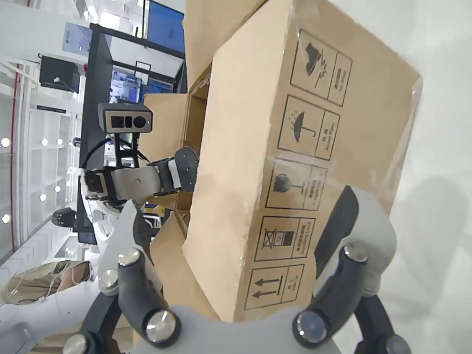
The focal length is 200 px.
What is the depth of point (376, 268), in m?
0.076
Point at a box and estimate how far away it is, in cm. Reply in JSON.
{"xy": [311, 106], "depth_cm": 13.8}
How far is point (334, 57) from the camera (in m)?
0.138
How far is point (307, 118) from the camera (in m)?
0.139
